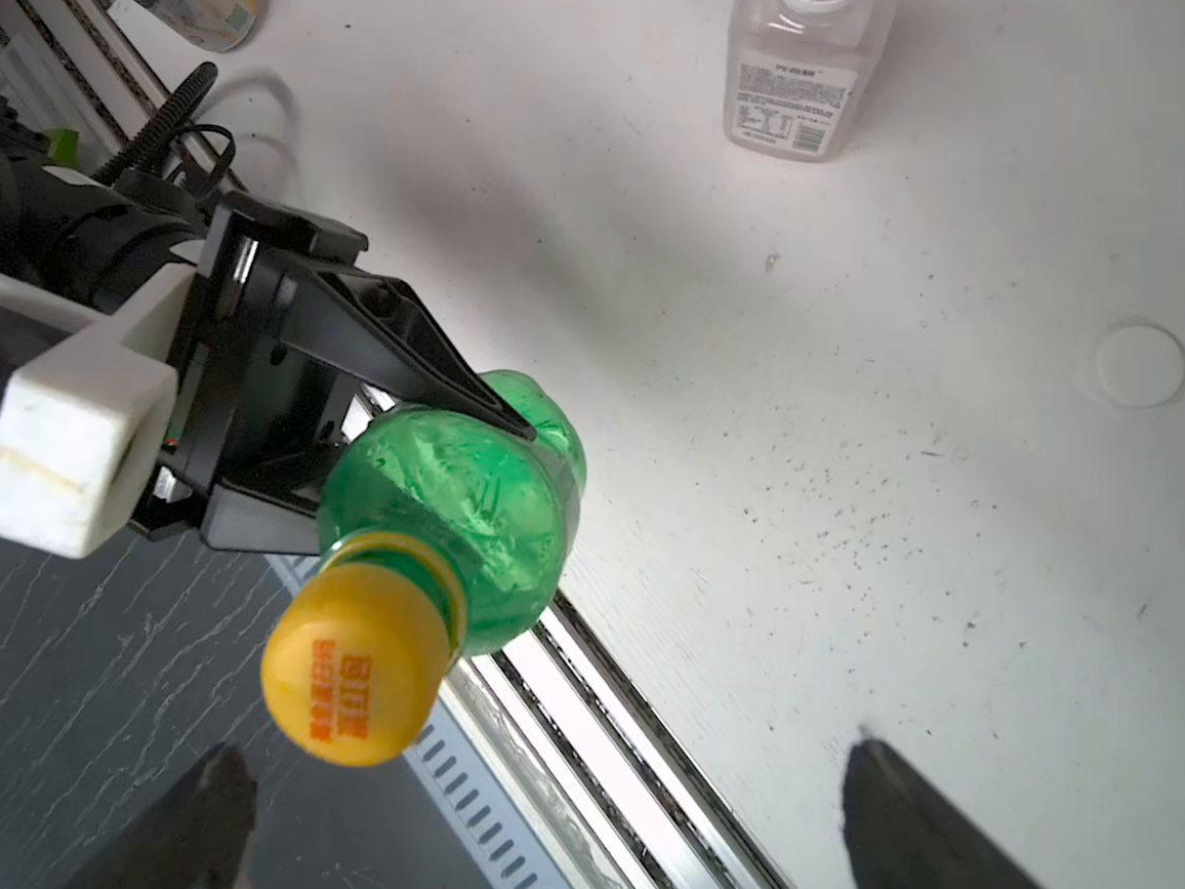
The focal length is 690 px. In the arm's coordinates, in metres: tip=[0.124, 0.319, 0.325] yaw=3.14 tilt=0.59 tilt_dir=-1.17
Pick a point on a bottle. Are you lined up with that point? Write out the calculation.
Bottle: pixel (448, 514)
Going straight down, the gripper lands at: (692, 520)
Gap right in the image ≈ -0.039 m
Gap up in the image ≈ 0.027 m
Image right, in the arm's axes = (cos(yaw), sin(yaw)) = (cos(3.14), sin(3.14)) = (-1.000, 0.002)
Image up, in the arm's axes = (-sin(yaw), cos(yaw)) = (-0.002, -1.000)
Move = gap right · image right + gap up · image up = -0.039 · (-1.000, 0.002) + 0.027 · (-0.002, -1.000) = (0.039, -0.027) m
New position = tip + move = (0.124, 0.319) + (0.039, -0.027) = (0.163, 0.292) m
Length of the move = √(0.039² + (-0.027)²) = 0.047 m
Lined up (within 0.02 m)? 0.047 ≥ 0.02, so no
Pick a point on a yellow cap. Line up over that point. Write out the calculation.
Yellow cap: pixel (360, 655)
Going straight down, the gripper lands at: (692, 520)
Gap right in the image ≈ -0.033 m
Gap up in the image ≈ 0.011 m (as if seen from straight overhead; perspective puts the point's pixel below the landing spot)
Image right, in the arm's axes = (cos(yaw), sin(yaw)) = (cos(3.14), sin(3.14)) = (-1.000, 0.002)
Image up, in the arm's axes = (-sin(yaw), cos(yaw)) = (-0.002, -1.000)
Move = gap right · image right + gap up · image up = -0.033 · (-1.000, 0.002) + 0.011 · (-0.002, -1.000) = (0.033, -0.011) m
New position = tip + move = (0.124, 0.319) + (0.033, -0.011) = (0.157, 0.308) m
Length of the move = √(0.033² + (-0.011)²) = 0.035 m
Lined up to begin with (within 0.02 m)? 0.035 ≥ 0.02, so no
